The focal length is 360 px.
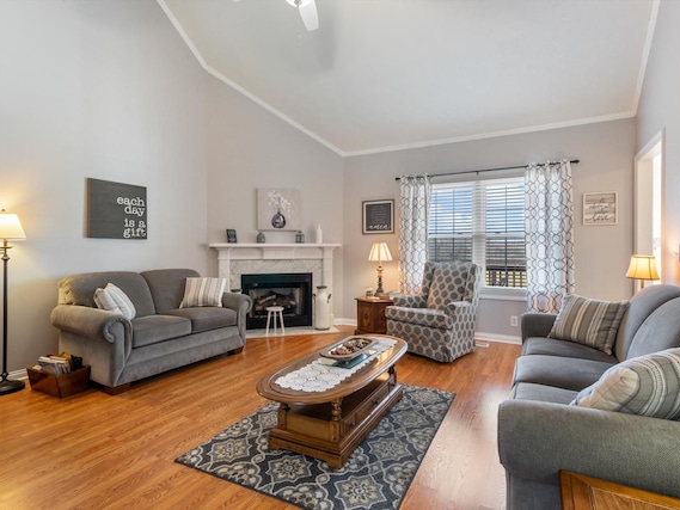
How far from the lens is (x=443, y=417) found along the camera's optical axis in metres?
2.50

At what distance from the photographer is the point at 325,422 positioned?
1.99 meters

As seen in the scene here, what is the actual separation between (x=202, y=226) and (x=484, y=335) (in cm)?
394

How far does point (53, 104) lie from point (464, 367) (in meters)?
4.64

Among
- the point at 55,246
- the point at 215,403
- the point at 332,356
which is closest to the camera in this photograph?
the point at 332,356

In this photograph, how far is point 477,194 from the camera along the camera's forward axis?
4767mm

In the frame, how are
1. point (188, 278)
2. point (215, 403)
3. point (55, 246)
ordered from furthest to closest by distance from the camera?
point (188, 278), point (55, 246), point (215, 403)

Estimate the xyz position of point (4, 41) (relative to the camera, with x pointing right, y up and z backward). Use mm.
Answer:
(-2806, 1789, -3027)

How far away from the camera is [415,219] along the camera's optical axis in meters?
4.96

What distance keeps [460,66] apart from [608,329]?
2.74 m

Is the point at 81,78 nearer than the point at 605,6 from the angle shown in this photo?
No

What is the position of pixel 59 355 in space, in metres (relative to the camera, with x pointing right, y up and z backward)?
(-2.43, -0.87, -3.13)

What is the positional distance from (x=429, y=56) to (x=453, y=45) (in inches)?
9.8

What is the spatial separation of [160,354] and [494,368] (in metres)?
3.14

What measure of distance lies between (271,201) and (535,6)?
358cm

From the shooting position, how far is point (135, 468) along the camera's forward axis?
193 centimetres

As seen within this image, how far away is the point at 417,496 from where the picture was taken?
1.72 m

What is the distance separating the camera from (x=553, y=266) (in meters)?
4.16

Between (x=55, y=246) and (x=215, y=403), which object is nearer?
(x=215, y=403)

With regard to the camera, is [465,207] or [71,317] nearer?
[71,317]

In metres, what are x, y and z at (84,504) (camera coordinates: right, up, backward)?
(-1.17, -1.15, -1.66)

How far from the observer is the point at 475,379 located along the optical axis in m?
3.25

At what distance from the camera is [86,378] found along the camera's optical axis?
300cm
